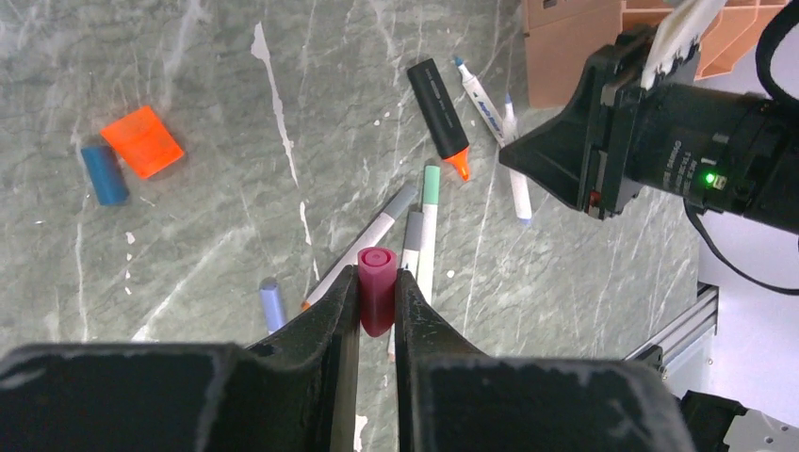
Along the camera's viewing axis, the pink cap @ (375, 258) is 0.127 meters out.
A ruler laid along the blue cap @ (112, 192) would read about 0.031 meters.
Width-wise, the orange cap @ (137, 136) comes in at 0.025 meters.
